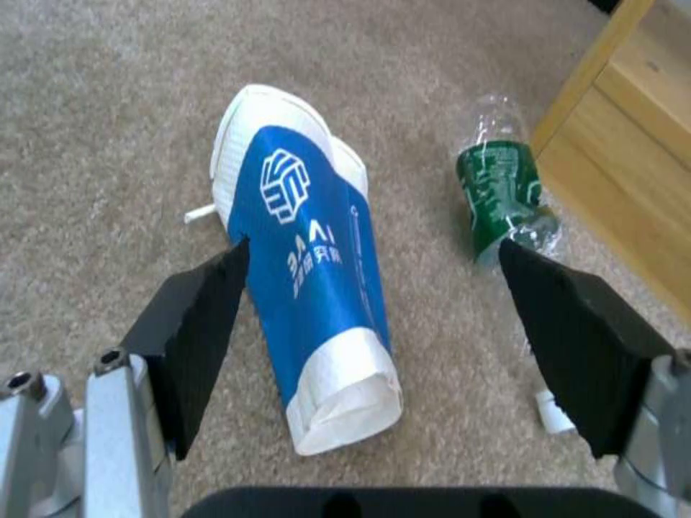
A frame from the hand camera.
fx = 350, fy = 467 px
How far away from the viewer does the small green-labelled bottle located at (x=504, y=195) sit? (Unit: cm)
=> approx. 22.3 cm
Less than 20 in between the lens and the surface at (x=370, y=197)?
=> yes
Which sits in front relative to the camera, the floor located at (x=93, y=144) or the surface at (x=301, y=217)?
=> the surface at (x=301, y=217)
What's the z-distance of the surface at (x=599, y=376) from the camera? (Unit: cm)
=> approx. 8.5 cm
